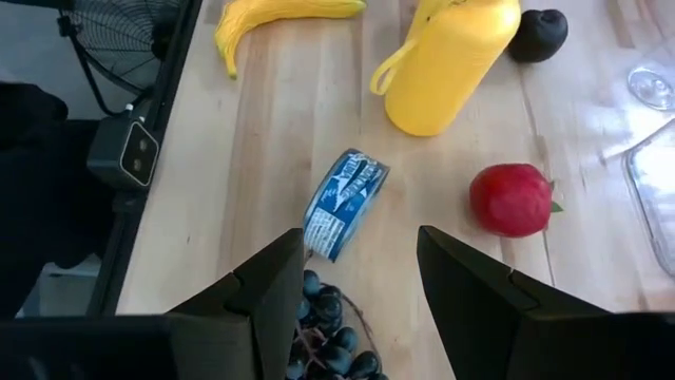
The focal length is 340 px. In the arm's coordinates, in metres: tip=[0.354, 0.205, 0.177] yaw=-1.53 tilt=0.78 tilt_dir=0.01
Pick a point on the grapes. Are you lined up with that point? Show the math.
Grapes: at (328, 338)
Where the gripper would land if lowered straight down: (342, 304)
Offset right in the image: about -0.011 m
Offset up in the image: about -0.026 m
Image right, in the arm's axes = (cos(yaw), sin(yaw)) = (cos(-1.53), sin(-1.53)) = (0.041, -0.999)
Image up, in the arm's axes = (-sin(yaw), cos(yaw)) = (0.999, 0.041)
Move = offset right * image right + offset up * image up = -0.011 * (0.041, -0.999) + (-0.026) * (0.999, 0.041) = (-0.026, 0.010) m
New position = tip + move = (0.354, 0.205) + (-0.026, 0.010) = (0.328, 0.215) m
Distance to move = sqrt((-0.026)^2 + 0.010^2) = 0.028 m
Lined up (within 0.02 m)? 0.028 >= 0.02, so no
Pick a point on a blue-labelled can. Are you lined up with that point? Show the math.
Blue-labelled can: at (343, 204)
Where the gripper would land if lowered straight down: (342, 304)
Offset right in the image: about -0.003 m
Offset up in the image: about 0.055 m
Image right, in the arm's axes = (cos(yaw), sin(yaw)) = (cos(-1.53), sin(-1.53)) = (0.041, -0.999)
Image up, in the arm's axes = (-sin(yaw), cos(yaw)) = (0.999, 0.041)
Move = offset right * image right + offset up * image up = -0.003 * (0.041, -0.999) + 0.055 * (0.999, 0.041) = (0.055, 0.005) m
New position = tip + move = (0.354, 0.205) + (0.055, 0.005) = (0.409, 0.210) m
Distance to move = sqrt(0.055^2 + 0.005^2) = 0.055 m
Lined up (within 0.02 m)? 0.055 >= 0.02, so no
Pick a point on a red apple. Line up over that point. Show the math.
Red apple: at (510, 198)
Where the gripper would land if lowered straight down: (342, 304)
Offset right in the image: about 0.130 m
Offset up in the image: about 0.076 m
Image right, in the arm's axes = (cos(yaw), sin(yaw)) = (cos(-1.53), sin(-1.53)) = (0.041, -0.999)
Image up, in the arm's axes = (-sin(yaw), cos(yaw)) = (0.999, 0.041)
Move = offset right * image right + offset up * image up = 0.130 * (0.041, -0.999) + 0.076 * (0.999, 0.041) = (0.081, -0.127) m
New position = tip + move = (0.354, 0.205) + (0.081, -0.127) = (0.435, 0.078) m
Distance to move = sqrt(0.081^2 + (-0.127)^2) = 0.151 m
Lined up before moving (within 0.02 m)? 0.151 >= 0.02, so no
